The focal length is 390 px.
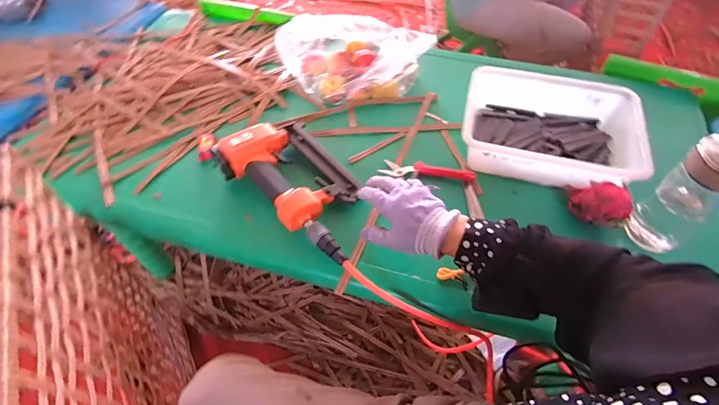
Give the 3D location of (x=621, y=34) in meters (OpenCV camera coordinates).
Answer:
(0.821, -0.527, 1.209)

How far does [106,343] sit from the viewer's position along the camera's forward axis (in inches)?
20.07

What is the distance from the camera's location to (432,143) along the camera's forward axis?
68.8cm

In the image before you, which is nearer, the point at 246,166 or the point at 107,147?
the point at 246,166

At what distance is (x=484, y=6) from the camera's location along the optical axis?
1309 millimetres

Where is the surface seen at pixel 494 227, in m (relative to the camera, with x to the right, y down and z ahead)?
(0.149, 0.027, 0.426)

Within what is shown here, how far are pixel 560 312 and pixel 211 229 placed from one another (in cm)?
48.0

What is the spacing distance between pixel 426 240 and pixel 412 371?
57.2 cm

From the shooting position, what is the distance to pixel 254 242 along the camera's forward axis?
579mm

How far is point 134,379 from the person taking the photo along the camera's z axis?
1.801ft

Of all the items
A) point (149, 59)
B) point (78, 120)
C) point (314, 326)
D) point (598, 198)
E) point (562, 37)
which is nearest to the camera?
point (598, 198)

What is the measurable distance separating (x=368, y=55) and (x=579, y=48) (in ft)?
3.053

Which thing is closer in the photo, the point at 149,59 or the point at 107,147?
the point at 107,147

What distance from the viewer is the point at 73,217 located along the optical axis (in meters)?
0.568

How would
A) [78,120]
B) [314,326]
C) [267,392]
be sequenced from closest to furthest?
[267,392], [78,120], [314,326]

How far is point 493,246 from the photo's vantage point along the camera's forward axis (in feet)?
1.357

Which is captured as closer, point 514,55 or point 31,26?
point 31,26

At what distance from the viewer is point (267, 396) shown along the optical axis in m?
0.461

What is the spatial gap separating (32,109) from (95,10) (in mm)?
396

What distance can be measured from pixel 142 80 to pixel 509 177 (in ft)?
2.353

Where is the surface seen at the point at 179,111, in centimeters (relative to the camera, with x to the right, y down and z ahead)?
(-34.0, -17.3, 72.9)

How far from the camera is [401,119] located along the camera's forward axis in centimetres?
75.7

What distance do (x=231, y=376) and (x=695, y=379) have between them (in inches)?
17.28
